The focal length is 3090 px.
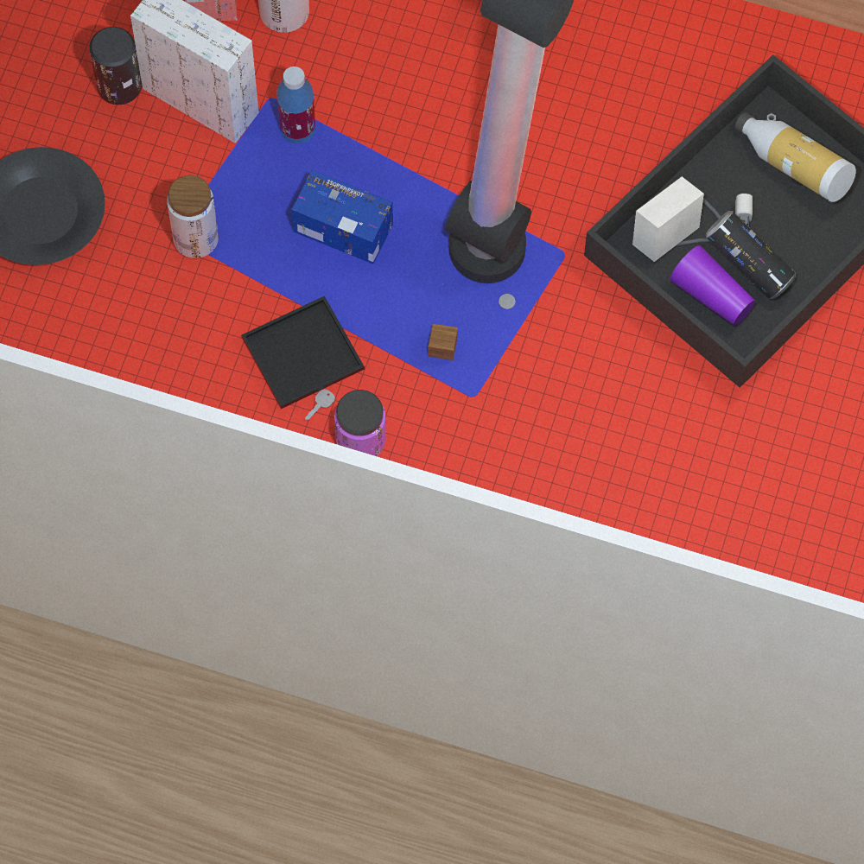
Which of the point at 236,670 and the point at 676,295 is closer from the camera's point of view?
the point at 676,295

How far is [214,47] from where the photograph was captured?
433.1cm

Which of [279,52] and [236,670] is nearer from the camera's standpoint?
[279,52]

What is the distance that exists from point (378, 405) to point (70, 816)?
98.3 centimetres

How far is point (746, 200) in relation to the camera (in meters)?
4.438

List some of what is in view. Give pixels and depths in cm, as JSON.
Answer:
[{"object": "key", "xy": [321, 402], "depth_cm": 435.5}, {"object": "plate", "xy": [47, 206], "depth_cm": 447.1}]

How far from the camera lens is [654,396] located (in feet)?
14.320

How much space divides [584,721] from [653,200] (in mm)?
775

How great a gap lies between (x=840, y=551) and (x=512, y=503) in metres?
0.618

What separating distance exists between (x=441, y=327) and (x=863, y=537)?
0.660 metres

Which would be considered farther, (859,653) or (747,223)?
(747,223)

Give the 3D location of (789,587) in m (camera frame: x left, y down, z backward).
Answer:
(-0.443, 0.193, -3.833)

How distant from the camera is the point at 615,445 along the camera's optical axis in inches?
170.69

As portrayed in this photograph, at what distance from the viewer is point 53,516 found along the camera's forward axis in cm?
445.7

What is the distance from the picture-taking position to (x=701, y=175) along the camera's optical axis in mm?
4496

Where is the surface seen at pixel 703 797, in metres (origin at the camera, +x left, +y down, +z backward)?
(-0.413, 0.556, -4.696)

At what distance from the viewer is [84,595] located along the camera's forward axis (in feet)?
15.621

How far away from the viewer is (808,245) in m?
4.453
